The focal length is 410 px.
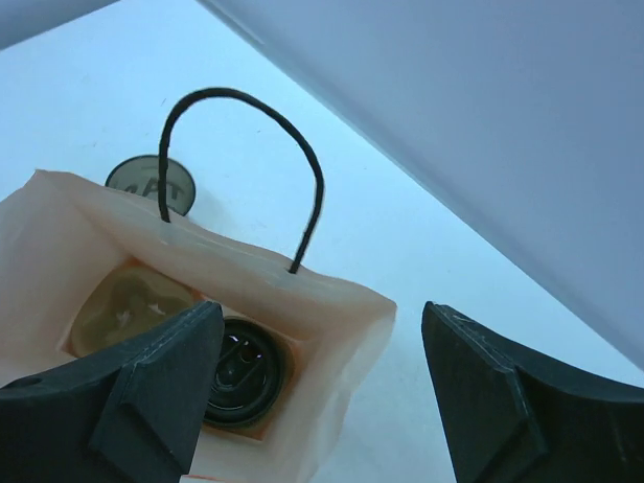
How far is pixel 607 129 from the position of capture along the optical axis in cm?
45.3

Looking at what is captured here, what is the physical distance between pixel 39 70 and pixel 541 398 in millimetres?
694

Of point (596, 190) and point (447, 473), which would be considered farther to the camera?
point (596, 190)

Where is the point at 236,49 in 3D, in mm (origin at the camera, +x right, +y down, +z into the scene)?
(-139, -314, 669)

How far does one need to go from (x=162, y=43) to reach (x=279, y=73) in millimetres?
185

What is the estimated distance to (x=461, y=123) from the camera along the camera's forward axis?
562mm

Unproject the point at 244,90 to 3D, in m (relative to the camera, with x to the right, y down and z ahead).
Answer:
(-0.121, -0.235, 0.637)

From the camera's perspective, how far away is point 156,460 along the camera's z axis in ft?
0.297

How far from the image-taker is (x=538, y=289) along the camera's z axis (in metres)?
0.623

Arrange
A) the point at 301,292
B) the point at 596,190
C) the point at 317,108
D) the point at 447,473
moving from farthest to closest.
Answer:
1. the point at 317,108
2. the point at 596,190
3. the point at 447,473
4. the point at 301,292

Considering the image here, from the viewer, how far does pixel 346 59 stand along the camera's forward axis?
611 mm

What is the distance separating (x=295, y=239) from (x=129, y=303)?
220 mm

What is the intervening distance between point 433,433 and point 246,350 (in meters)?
0.272

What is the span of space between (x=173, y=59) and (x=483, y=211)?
1.752 ft

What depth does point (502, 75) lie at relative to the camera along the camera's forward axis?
0.487 meters

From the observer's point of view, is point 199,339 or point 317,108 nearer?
point 199,339

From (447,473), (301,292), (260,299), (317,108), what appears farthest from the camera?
(317,108)

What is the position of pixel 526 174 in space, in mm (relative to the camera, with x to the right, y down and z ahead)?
(276, -91, 552)

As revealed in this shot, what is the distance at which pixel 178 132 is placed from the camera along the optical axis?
572mm

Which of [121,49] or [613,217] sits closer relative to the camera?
[613,217]

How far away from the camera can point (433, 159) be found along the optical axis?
2.080ft

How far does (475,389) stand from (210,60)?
67.1cm

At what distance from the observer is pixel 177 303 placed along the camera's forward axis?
42.1 cm
